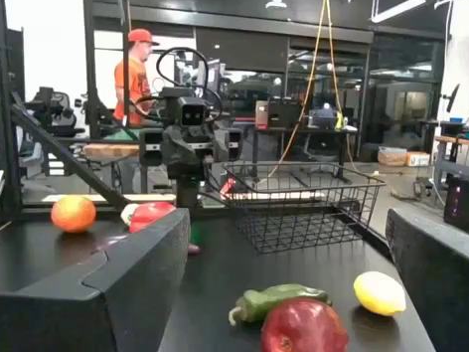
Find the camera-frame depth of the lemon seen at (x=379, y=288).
41.1cm.

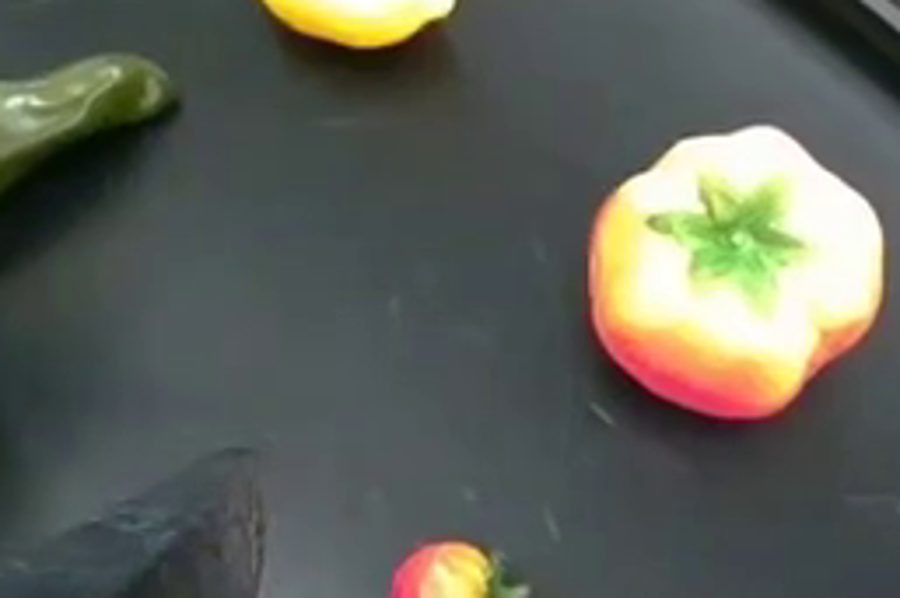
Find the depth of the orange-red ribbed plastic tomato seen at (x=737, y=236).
30.0cm.

